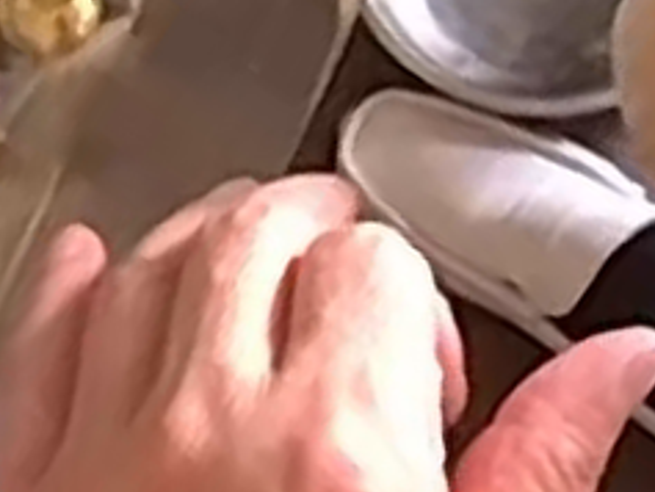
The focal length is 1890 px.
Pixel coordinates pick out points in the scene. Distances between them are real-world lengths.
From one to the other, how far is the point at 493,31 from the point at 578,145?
8.2cm

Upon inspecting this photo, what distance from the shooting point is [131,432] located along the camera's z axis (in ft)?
0.981

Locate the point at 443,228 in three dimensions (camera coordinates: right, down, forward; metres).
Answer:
(0.052, -0.008, 0.856)

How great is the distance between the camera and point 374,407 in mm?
285

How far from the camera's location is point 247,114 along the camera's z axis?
0.939 metres

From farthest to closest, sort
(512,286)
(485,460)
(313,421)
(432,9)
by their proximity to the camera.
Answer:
1. (432,9)
2. (512,286)
3. (485,460)
4. (313,421)

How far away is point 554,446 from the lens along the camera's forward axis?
313mm

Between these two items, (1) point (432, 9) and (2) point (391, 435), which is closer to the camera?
(2) point (391, 435)

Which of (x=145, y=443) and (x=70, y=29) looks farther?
(x=70, y=29)

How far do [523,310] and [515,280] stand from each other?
1.4cm

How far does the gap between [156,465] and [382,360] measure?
1.52 inches

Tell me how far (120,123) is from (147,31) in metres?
0.046

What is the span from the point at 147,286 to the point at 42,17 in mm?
99

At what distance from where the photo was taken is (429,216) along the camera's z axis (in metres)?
0.860

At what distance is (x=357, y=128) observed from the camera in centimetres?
87.2

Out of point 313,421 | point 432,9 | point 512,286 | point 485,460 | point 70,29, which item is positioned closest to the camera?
point 313,421

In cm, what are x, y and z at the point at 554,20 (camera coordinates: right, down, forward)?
(11.2, -11.1, 94.3)

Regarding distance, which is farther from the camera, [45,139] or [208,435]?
[45,139]

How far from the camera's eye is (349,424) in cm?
28.1

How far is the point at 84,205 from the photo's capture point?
910mm

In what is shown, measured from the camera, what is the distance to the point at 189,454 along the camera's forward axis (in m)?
0.282

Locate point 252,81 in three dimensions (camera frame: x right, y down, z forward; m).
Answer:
(-0.037, -0.082, 0.939)
